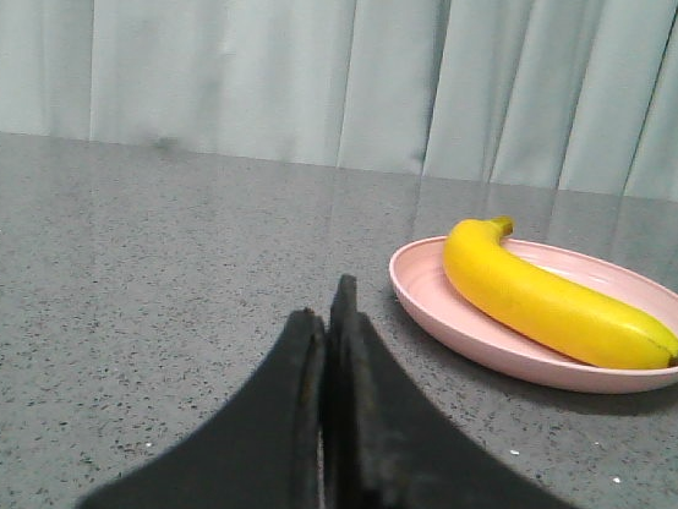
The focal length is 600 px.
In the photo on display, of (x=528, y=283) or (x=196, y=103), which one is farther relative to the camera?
(x=196, y=103)

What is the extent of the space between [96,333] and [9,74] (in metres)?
0.547

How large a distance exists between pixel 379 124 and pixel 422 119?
0.185 feet

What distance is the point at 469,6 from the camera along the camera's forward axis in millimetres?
715

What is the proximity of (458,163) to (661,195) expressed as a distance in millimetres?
293

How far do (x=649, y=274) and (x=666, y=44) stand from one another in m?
0.390

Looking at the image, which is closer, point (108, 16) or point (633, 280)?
point (633, 280)

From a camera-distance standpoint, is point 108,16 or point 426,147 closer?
point 108,16

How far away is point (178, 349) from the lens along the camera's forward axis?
0.327 m

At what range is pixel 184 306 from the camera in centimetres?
37.4

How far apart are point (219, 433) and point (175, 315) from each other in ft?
0.977

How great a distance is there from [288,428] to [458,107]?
0.739 metres

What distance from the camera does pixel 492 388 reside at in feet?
1.076

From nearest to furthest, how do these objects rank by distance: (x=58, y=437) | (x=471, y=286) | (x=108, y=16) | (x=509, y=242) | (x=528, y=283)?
(x=58, y=437)
(x=528, y=283)
(x=471, y=286)
(x=509, y=242)
(x=108, y=16)

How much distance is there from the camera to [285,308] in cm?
38.7

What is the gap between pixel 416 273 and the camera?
428mm

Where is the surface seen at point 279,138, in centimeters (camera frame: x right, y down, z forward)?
(-7.8, -15.2, 77.9)

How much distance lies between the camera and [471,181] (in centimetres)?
80.7

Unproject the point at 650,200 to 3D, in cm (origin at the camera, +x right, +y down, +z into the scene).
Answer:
(42.9, -7.6, 83.3)

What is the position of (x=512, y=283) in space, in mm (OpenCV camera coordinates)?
(107, 18, 373)

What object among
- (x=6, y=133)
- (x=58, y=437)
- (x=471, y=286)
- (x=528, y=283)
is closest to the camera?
(x=58, y=437)

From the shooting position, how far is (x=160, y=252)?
449mm

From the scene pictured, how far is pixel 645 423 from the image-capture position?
314 millimetres
